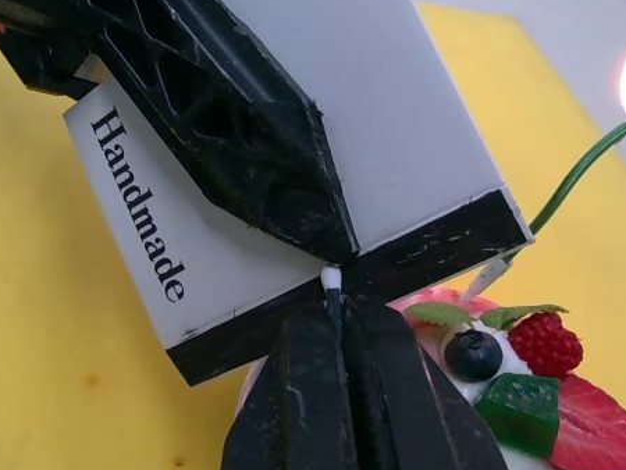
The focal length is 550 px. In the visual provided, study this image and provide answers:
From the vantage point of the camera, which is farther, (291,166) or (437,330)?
(437,330)

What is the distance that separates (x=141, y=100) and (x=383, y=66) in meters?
0.051

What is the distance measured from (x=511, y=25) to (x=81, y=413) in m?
0.508

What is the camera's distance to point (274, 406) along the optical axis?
68 millimetres

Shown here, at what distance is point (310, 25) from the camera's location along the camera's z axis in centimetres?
11.6

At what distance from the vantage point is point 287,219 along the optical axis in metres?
0.111

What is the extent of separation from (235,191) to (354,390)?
5.2 cm

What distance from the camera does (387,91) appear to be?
0.112 m

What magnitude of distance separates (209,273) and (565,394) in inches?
4.02

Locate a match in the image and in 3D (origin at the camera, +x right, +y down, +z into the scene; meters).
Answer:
[331,278], at (0.004, 0.009, 0.109)

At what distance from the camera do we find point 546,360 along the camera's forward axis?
146 millimetres

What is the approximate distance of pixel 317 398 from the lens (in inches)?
2.64

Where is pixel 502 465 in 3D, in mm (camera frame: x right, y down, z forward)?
(22, 27, 63)

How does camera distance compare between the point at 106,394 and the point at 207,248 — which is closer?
the point at 207,248

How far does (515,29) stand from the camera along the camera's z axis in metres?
0.524

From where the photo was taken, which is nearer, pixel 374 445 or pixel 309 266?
pixel 374 445

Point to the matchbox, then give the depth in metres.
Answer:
(381, 109), 0.112 metres

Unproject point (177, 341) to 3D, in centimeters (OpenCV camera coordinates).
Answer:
(-3.2, 2.5, 12.7)

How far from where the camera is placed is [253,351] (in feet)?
0.407
